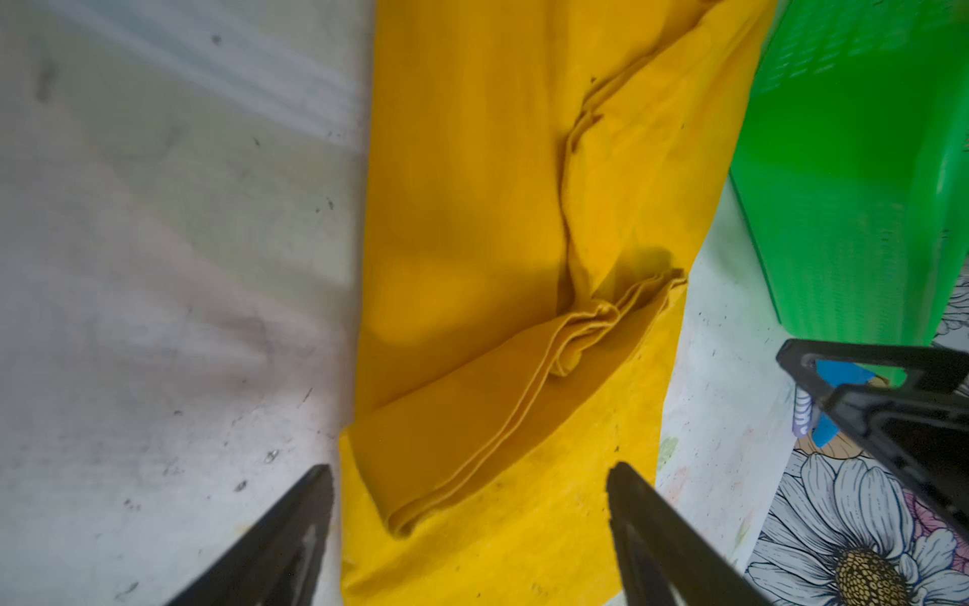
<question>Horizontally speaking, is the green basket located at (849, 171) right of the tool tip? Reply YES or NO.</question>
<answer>YES</answer>
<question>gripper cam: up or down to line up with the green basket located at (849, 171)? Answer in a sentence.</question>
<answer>Per the wrist feed, pointing the jaws at the green basket located at (849, 171) needs a move up.</answer>
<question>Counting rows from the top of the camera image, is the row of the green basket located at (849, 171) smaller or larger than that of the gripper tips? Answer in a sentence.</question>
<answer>The row number is smaller for the green basket located at (849, 171).</answer>
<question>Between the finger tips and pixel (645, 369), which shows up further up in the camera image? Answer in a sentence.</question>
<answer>In the camera image, pixel (645, 369) appears further up.</answer>
